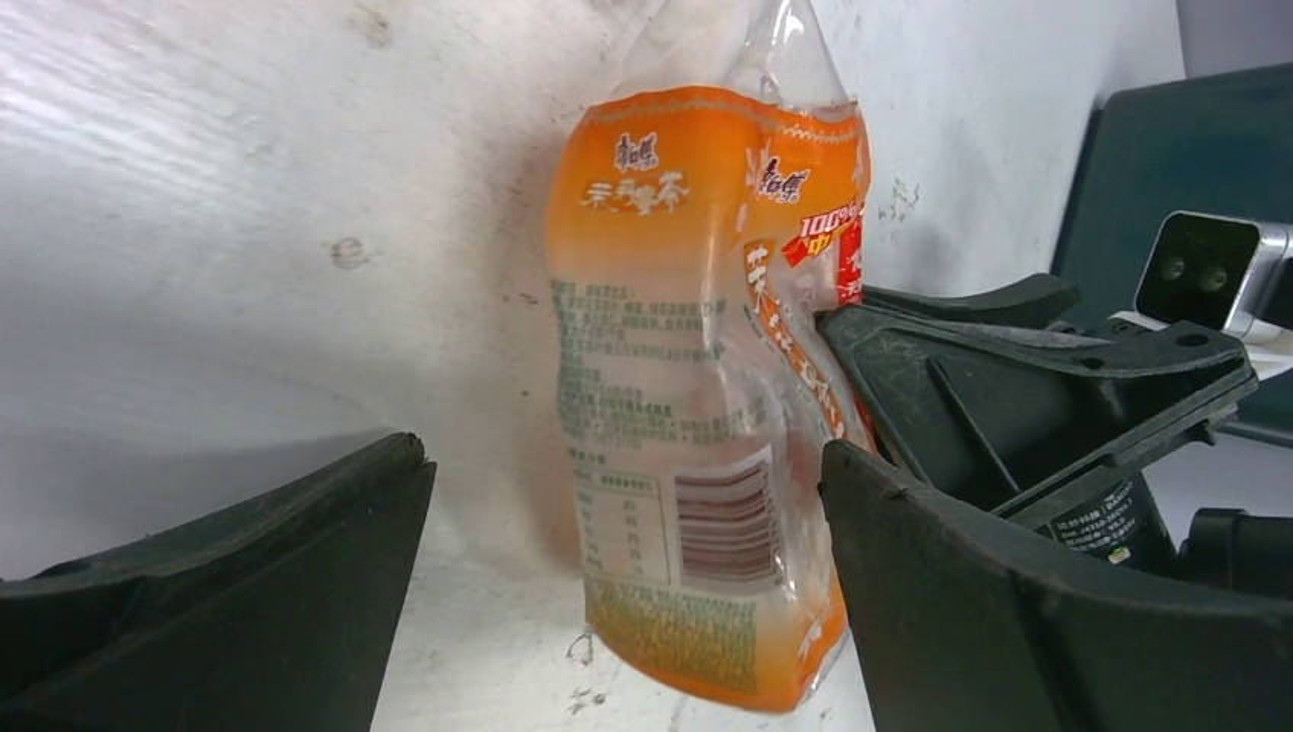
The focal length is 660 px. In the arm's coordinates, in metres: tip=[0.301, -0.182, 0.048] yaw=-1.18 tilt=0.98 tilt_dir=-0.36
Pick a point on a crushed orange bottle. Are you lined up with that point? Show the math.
Crushed orange bottle: pixel (696, 382)
Spot straight below the gripper: (620, 449)
Offset right in the image ≈ -0.003 m
Offset up in the image ≈ 0.021 m
Image right, in the arm's axes = (cos(yaw), sin(yaw)) = (cos(-1.18), sin(-1.18)) = (0.381, -0.925)
Image up, in the arm's axes = (-sin(yaw), cos(yaw)) = (0.925, 0.381)
Move = offset right × image right + offset up × image up = -0.003 × (0.381, -0.925) + 0.021 × (0.925, 0.381) = (0.018, 0.011) m
Target = tip + move = (0.301, -0.182) + (0.018, 0.011) = (0.319, -0.171) m
Length of the move = √(0.018² + 0.011²) = 0.021 m
Lined up (within 0.02 m)? 0.021 ≥ 0.02, so no
